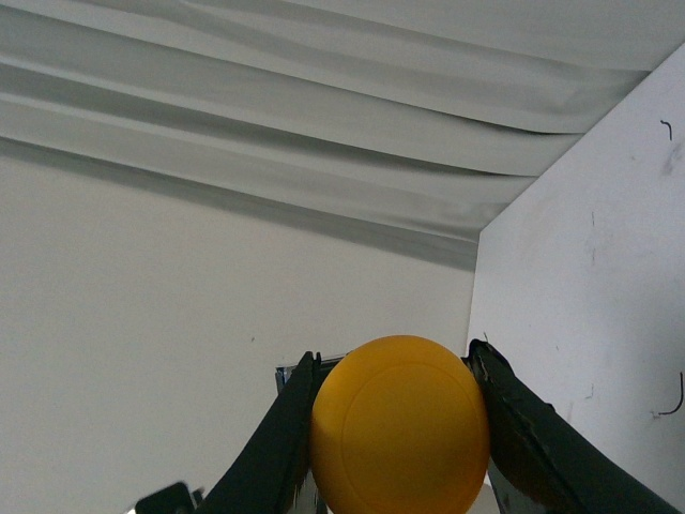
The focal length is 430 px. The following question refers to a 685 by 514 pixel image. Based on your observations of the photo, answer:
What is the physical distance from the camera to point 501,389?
8.1cm

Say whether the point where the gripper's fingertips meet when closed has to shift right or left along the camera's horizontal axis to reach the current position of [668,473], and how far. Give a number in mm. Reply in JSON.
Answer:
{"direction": "right", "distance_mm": 262}

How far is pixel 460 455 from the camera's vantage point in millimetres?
80

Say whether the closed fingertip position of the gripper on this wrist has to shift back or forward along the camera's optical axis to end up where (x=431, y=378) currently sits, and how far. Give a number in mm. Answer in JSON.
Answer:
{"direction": "back", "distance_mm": 18}

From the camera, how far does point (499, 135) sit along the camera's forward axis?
60.8cm

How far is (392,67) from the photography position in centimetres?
49.8

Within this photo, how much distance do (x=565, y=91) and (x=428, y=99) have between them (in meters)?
0.166

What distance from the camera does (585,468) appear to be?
64 mm

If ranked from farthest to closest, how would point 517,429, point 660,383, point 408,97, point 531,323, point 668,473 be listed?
point 531,323 → point 408,97 → point 660,383 → point 668,473 → point 517,429

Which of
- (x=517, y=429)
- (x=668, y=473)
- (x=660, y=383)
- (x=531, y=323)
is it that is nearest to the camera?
(x=517, y=429)

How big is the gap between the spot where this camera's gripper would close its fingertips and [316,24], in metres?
0.447

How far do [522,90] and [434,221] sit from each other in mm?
409

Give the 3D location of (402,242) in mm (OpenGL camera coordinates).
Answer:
(131, 43, -941)

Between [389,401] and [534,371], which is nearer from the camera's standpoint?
[389,401]

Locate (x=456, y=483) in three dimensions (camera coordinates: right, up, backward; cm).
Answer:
(2.1, -4.1, -7.8)

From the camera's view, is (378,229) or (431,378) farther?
(378,229)

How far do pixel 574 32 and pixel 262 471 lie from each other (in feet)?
1.676

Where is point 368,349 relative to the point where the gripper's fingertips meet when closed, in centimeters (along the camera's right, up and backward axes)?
(-0.3, 0.5, 1.5)

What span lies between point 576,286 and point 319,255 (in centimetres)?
51.7

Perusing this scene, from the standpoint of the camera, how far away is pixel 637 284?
0.434 m

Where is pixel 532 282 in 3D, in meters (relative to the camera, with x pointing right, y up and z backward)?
(0.294, -0.031, -0.661)

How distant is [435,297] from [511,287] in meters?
0.213

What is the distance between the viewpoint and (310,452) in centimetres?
7.9

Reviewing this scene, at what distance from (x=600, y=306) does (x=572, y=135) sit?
260 millimetres

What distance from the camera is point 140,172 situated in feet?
3.021

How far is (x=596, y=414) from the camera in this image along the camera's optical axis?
1.481 ft
